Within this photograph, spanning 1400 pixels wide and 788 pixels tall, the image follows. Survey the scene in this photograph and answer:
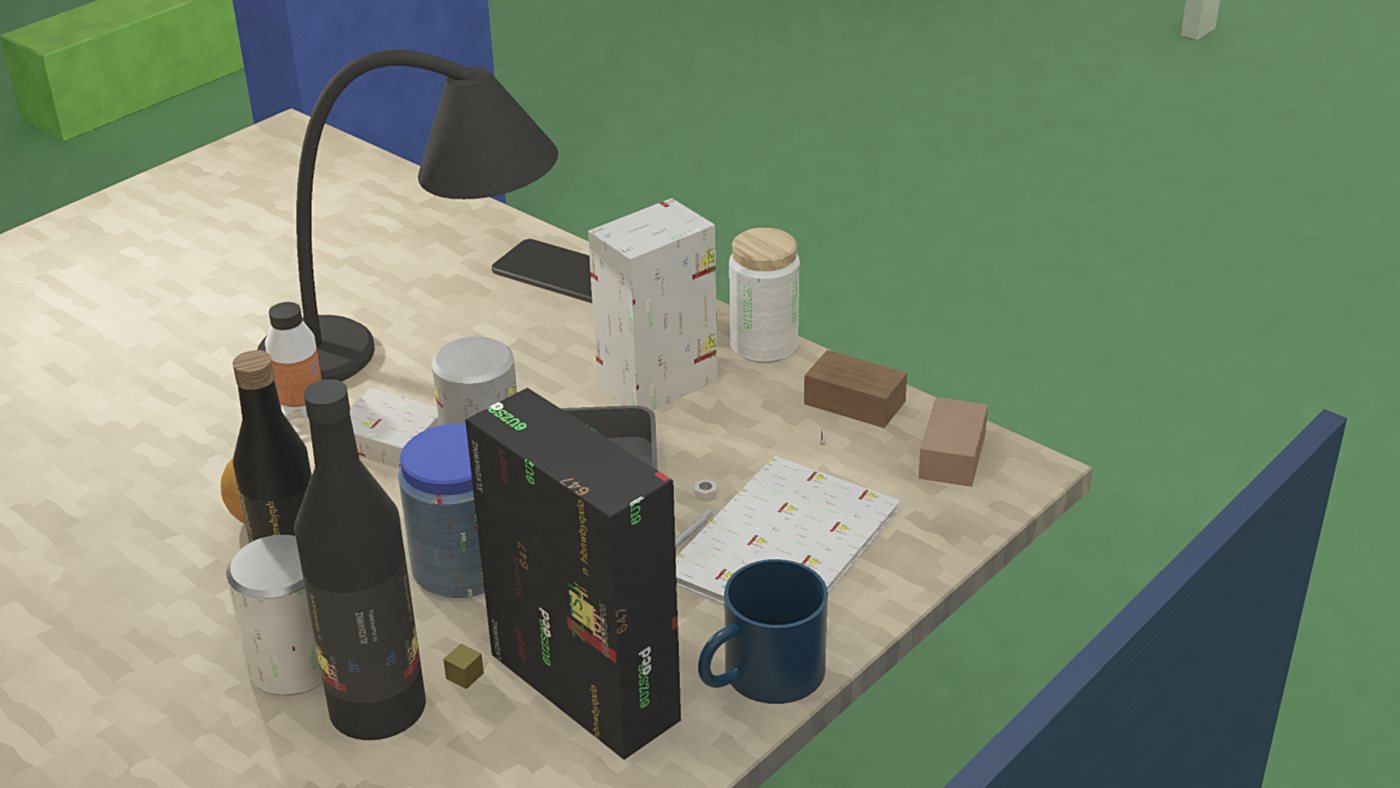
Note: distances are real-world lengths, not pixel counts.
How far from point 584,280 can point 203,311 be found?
40.2 centimetres

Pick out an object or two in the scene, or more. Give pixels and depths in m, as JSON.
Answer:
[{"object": "jar", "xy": [764, 295], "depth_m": 1.753}, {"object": "block", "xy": [855, 388], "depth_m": 1.707}]

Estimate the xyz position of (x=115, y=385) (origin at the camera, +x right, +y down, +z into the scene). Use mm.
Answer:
(-579, -8, 1792)

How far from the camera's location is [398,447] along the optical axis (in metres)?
1.657

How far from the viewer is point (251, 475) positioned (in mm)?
1437

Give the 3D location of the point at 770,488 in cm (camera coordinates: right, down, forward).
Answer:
(6.3, 8.5, 162.4)

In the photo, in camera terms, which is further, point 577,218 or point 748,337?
point 577,218

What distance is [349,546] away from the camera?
4.210 ft

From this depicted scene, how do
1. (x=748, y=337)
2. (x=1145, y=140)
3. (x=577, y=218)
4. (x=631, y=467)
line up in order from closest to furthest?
(x=631, y=467) < (x=748, y=337) < (x=577, y=218) < (x=1145, y=140)

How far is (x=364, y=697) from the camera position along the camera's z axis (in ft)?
4.475

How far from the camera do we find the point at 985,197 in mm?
3719

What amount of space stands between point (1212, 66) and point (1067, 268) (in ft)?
3.345

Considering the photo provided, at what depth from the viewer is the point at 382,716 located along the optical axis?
137.8cm

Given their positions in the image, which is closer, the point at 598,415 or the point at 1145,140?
the point at 598,415

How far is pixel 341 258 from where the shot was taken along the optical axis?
78.24 inches

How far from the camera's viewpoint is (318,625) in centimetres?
133.7

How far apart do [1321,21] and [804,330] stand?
6.201 feet

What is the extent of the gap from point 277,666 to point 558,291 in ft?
2.055
